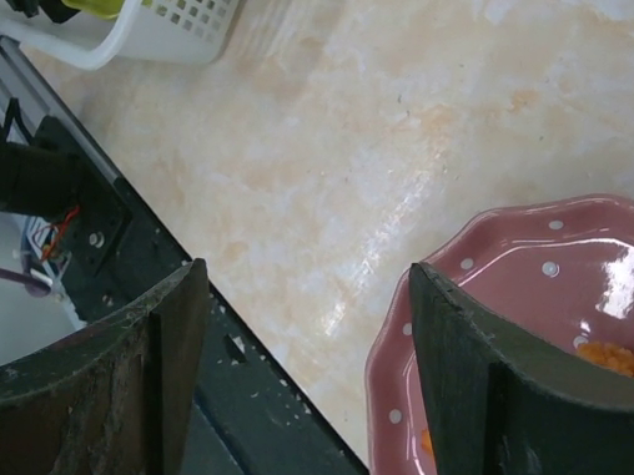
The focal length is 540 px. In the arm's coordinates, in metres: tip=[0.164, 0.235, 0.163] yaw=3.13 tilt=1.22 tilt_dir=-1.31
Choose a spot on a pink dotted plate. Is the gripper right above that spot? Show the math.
Pink dotted plate: at (588, 268)
Spot straight below the gripper: (491, 304)
Error right in the picture ~ 0.048 m
Error up in the picture ~ 0.014 m
Picture right, in the arm's axes = (cos(yaw), sin(yaw)) = (cos(3.13), sin(3.13)) = (-1.000, 0.012)
Picture up, in the arm's axes = (-sin(yaw), cos(yaw)) = (-0.012, -1.000)
Move = error right * picture right + error up * picture up = 0.048 * (-1.000, 0.012) + 0.014 * (-0.012, -1.000) = (-0.048, -0.013) m
Target = tip + move = (0.164, 0.235) + (-0.048, -0.013) = (0.116, 0.222) m
Length of the move = sqrt((-0.048)**2 + (-0.013)**2) = 0.050 m
Lined up (within 0.02 m)? 0.050 >= 0.02, so no
